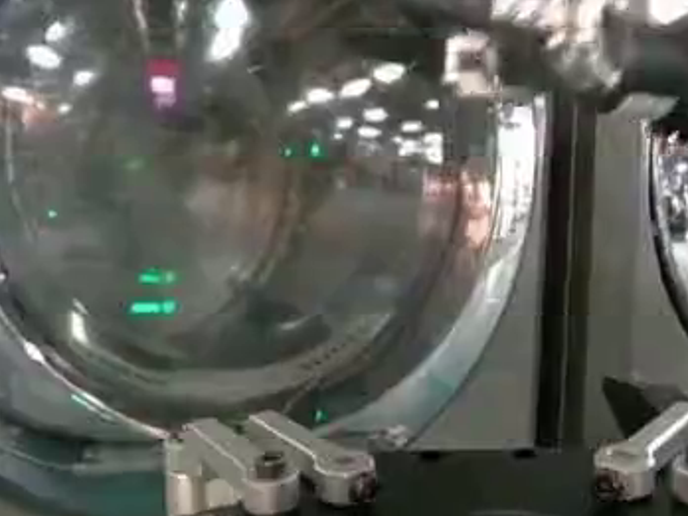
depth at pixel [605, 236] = 72.4 cm
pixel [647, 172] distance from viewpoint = 73.6 cm
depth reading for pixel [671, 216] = 75.0 cm
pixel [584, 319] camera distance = 72.3 cm
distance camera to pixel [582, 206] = 72.4 cm
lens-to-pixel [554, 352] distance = 72.7 cm
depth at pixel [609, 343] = 73.7 cm
